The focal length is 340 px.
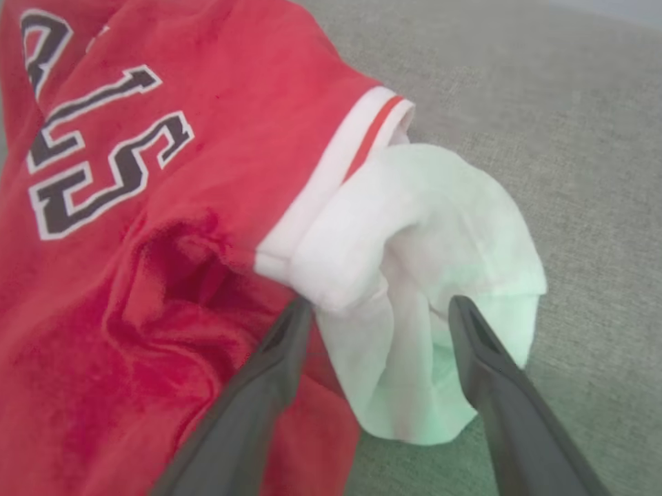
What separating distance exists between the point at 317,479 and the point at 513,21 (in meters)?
0.27

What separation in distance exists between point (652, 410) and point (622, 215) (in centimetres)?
8.0

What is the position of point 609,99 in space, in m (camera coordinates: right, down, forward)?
(0.150, -0.081, 0.164)

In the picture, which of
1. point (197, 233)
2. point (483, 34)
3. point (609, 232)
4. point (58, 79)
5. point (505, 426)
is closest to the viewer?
point (505, 426)

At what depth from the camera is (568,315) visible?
0.12m

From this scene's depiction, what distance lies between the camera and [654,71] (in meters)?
0.17

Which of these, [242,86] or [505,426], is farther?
[242,86]

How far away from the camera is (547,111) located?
0.16 metres

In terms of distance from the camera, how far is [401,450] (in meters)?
0.12

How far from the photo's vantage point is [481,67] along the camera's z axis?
0.596ft

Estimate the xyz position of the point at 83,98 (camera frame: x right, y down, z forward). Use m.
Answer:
(-0.111, -0.067, 0.162)

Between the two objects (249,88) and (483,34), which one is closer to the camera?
(249,88)

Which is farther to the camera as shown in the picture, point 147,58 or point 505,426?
point 147,58

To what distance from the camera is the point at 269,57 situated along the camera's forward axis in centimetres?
14.4

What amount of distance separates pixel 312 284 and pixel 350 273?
0.035 feet

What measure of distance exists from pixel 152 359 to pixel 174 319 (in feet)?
0.05

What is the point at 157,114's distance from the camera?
6.06 inches

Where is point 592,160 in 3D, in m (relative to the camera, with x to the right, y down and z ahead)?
(0.125, -0.042, 0.148)

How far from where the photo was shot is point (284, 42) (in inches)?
5.66

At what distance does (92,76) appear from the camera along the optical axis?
0.542ft

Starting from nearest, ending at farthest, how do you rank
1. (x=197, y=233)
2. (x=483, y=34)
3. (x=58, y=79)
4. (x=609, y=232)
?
(x=197, y=233)
(x=609, y=232)
(x=58, y=79)
(x=483, y=34)

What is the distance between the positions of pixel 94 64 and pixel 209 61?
0.06m

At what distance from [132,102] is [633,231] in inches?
8.98
